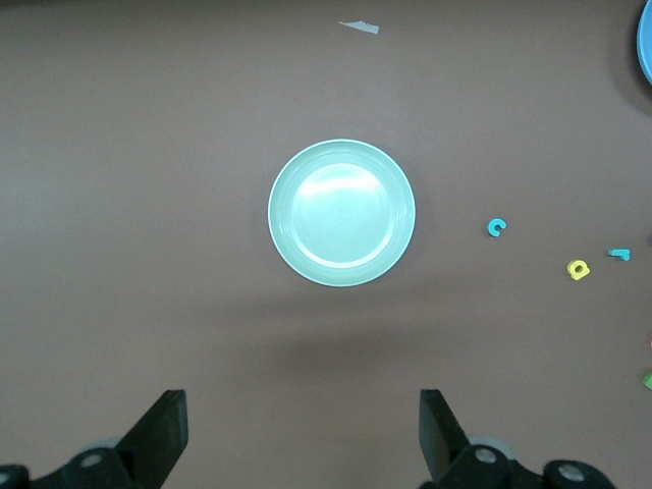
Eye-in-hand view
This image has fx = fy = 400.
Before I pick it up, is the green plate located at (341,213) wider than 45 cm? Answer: no
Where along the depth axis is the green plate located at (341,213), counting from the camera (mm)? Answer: approximately 551 mm
